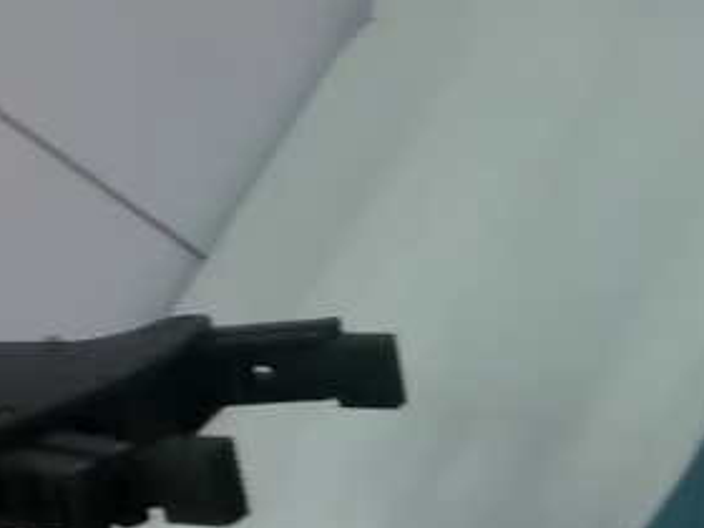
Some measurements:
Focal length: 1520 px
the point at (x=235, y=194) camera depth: 0.97 metres.
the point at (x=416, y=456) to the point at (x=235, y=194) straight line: 0.42 metres.
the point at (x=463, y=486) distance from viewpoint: 0.53 metres.
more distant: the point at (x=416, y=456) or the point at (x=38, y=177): The point at (x=38, y=177).
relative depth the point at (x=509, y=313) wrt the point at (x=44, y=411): 0.21 metres.
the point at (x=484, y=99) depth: 0.73 metres.
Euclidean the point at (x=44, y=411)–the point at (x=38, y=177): 0.57 metres.
